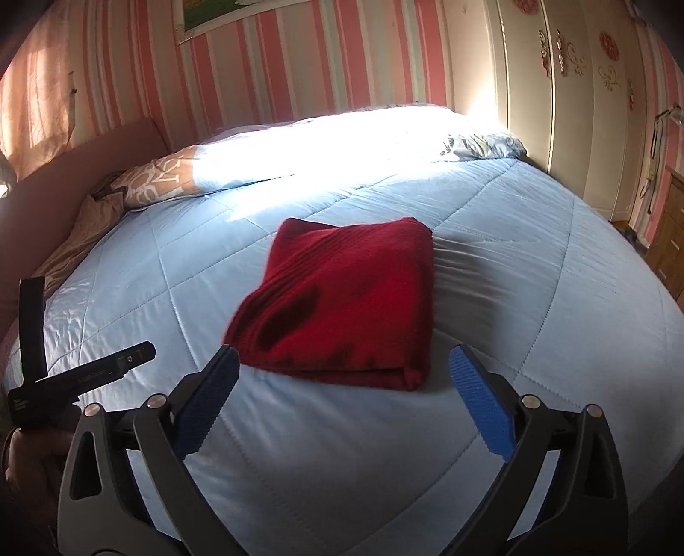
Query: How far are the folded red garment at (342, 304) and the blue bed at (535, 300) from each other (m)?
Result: 0.263 metres
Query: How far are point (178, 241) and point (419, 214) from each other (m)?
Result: 0.599 metres
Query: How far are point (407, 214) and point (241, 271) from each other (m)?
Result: 0.345 metres
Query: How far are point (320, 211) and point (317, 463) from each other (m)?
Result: 0.510 metres
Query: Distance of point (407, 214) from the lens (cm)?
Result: 52.7 centimetres
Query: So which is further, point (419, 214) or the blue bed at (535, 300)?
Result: point (419, 214)
